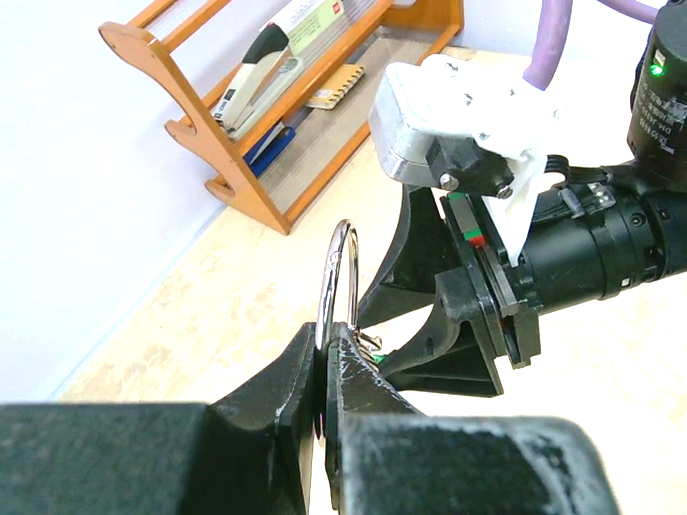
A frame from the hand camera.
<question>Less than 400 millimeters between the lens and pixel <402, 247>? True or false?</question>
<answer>True.</answer>
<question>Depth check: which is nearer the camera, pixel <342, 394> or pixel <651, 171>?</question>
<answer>pixel <342, 394></answer>
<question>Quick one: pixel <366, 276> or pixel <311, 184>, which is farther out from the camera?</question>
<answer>pixel <311, 184></answer>
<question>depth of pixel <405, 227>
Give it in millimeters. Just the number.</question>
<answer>217</answer>
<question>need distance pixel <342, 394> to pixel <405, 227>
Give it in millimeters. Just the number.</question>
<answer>143</answer>
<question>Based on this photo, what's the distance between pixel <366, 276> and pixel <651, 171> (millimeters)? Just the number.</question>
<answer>387</answer>
